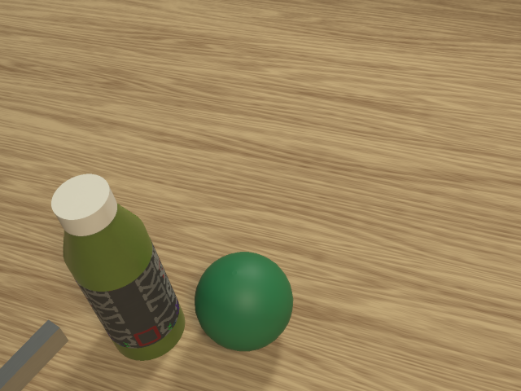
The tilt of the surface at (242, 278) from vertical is 79°.
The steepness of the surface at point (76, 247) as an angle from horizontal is 68°.
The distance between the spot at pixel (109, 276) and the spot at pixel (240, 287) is 7.1 centimeters.
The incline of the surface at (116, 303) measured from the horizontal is 90°.
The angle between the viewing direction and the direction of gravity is 42°.
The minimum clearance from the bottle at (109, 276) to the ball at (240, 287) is 1.4 centimeters.
